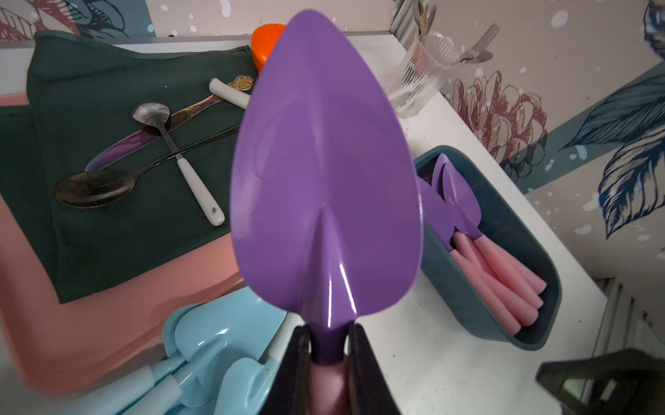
Is it the spot at pixel (x=94, y=128) or the spot at pixel (x=351, y=117) that's closer to the camera?
a) the spot at pixel (x=94, y=128)
b) the spot at pixel (x=351, y=117)
Answer:
b
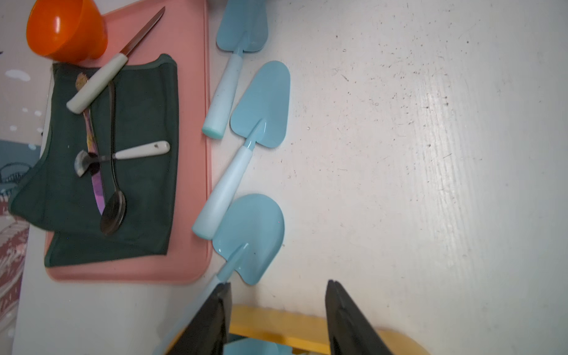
Is it the spot at pixel (x=99, y=123) or the spot at pixel (x=451, y=273) that's closer to the camera?
a) the spot at pixel (x=451, y=273)
b) the spot at pixel (x=99, y=123)
Answer:
a
